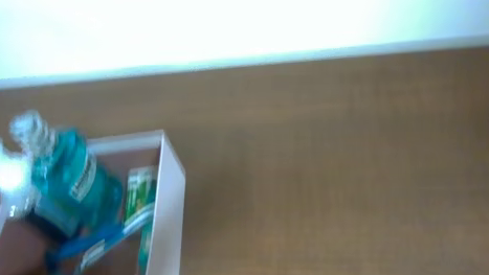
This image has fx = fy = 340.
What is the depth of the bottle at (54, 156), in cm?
41.8
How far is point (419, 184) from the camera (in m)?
0.44
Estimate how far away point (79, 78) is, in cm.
67.5
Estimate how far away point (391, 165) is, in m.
0.46
